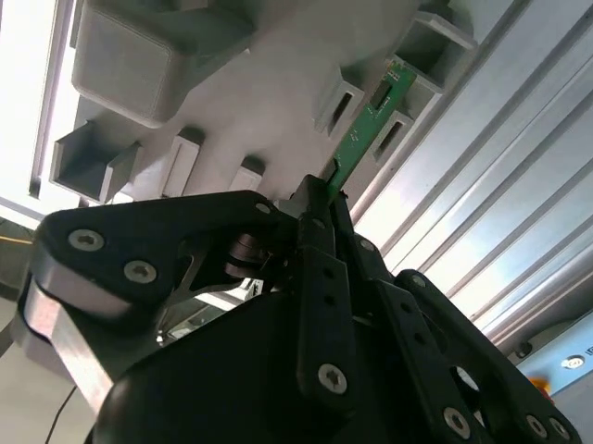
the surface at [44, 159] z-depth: 28 cm
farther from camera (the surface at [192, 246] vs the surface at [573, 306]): the surface at [573, 306]
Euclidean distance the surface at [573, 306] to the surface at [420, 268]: 15 cm
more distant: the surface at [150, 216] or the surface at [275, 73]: the surface at [275, 73]
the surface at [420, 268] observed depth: 32 cm
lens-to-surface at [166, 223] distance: 9 cm
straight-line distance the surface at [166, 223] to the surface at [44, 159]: 26 cm
